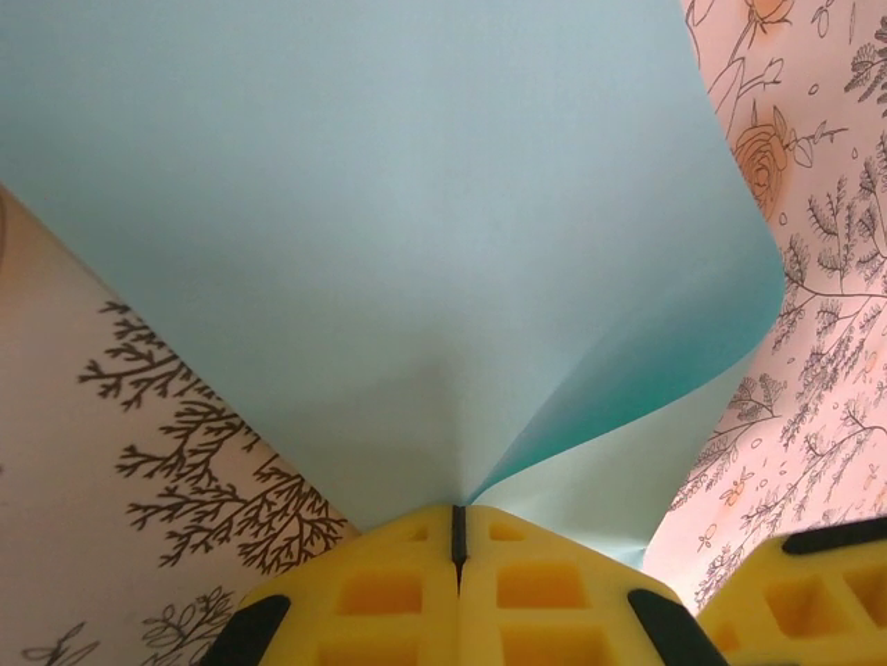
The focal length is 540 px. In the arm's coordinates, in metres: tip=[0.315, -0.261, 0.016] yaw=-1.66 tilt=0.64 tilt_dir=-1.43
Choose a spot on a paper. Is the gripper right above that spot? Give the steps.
Paper: at (388, 236)
Spot straight below the gripper: (450, 524)
Error right in the picture ≈ -0.010 m
Error up in the picture ≈ 0.051 m
Picture right, in the arm's axes = (cos(yaw), sin(yaw)) = (cos(-1.66), sin(-1.66)) = (-0.089, -0.996)
Picture up, in the arm's axes = (-sin(yaw), cos(yaw)) = (0.996, -0.089)
Move = error right · picture right + error up · picture up = -0.010 · (-0.089, -0.996) + 0.051 · (0.996, -0.089) = (0.052, 0.005) m
Goal = tip + move = (0.315, -0.261) + (0.052, 0.005) = (0.367, -0.256) m
Distance to move = √(0.052² + 0.005²) = 0.052 m
Lined up (within 0.02 m)? 0.052 ≥ 0.02, so no
